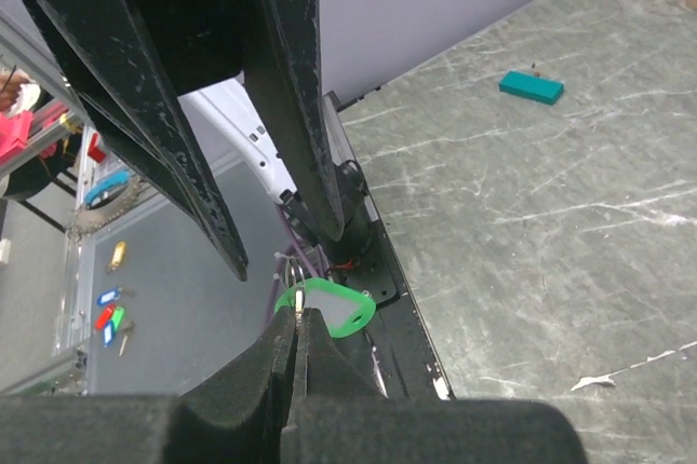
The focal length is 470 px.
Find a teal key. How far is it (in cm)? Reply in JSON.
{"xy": [532, 86], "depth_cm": 58.7}
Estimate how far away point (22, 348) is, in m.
2.15
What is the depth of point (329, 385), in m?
0.08
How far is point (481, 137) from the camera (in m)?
0.60
